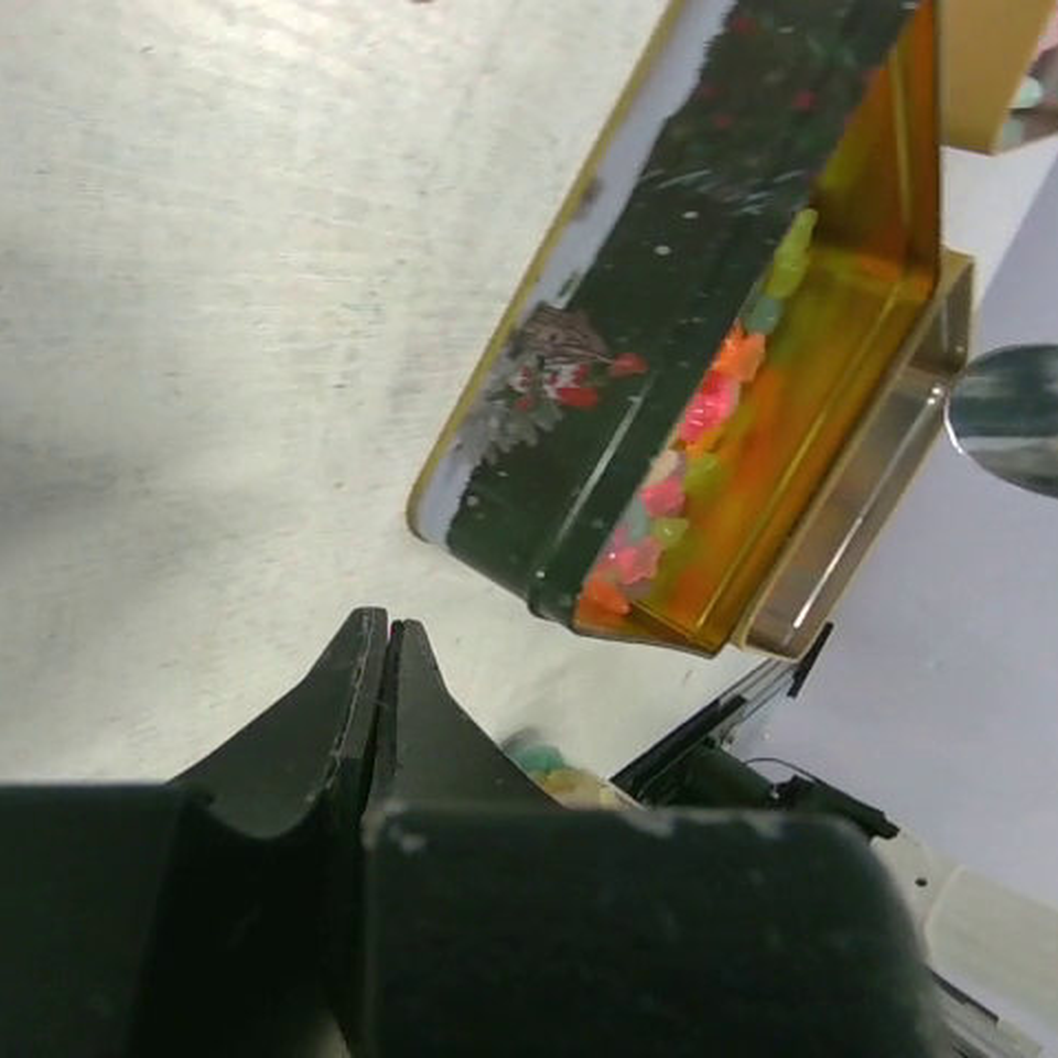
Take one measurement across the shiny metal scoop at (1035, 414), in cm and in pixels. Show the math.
True size ≈ 4.8 cm
Endpoints: (1035, 344), (1035, 492)
Size in pixels = 492 - 344 = 148 px
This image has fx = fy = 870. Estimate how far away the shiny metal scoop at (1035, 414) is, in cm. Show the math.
Depth = focal length * true size / size in pixels = 870 * 4.8 / 148 = 28.2 cm
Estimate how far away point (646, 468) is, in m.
0.201
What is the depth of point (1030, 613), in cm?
75.2
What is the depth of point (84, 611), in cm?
17.0
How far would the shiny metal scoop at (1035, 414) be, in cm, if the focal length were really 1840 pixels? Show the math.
Depth = focal length * true size / size in pixels = 1840 * 4.8 / 148 = 59.7 cm
